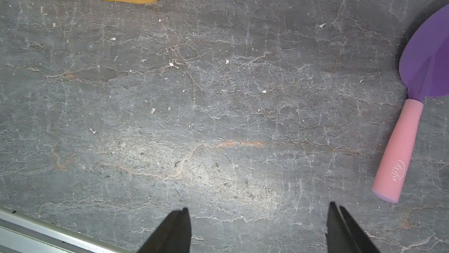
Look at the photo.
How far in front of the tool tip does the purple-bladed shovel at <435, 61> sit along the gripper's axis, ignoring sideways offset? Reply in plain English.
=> The along-axis distance from the fingertips to the purple-bladed shovel at <435, 61> works out to 0.189 m.
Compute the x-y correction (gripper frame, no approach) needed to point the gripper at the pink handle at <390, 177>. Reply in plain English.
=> In the tool frame, pointing the fingers straight at the pink handle at <390, 177> calls for a shift of 0.135 m to the right and 0.091 m down.
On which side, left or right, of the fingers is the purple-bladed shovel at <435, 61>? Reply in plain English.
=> Aligning the TCP with the purple-bladed shovel at <435, 61> requires a shift to the right.
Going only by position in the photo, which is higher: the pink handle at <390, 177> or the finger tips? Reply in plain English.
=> In the photo, the pink handle at <390, 177> appears higher than the finger tips.
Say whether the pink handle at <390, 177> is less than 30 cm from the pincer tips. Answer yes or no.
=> Yes.
